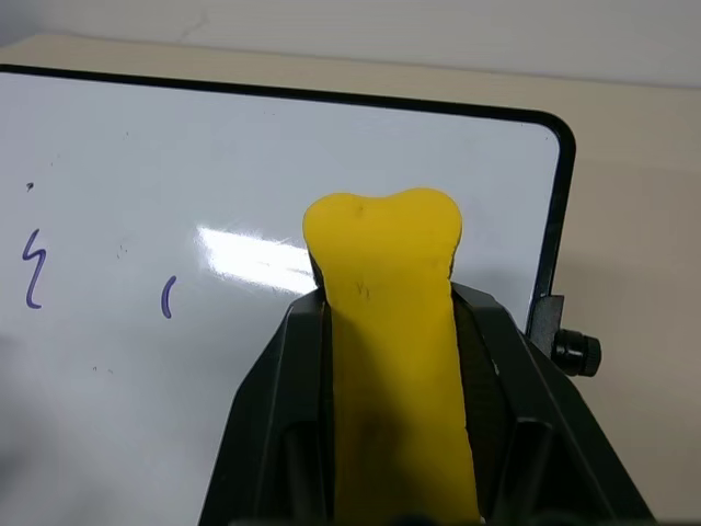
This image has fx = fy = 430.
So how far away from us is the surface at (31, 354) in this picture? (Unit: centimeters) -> 18.4cm
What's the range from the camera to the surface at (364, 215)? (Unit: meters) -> 0.096m
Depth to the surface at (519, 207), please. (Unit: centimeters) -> 14.6cm
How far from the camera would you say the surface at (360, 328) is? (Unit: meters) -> 0.087m
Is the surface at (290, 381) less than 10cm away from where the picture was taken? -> yes
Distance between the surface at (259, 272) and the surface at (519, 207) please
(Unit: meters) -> 0.096m
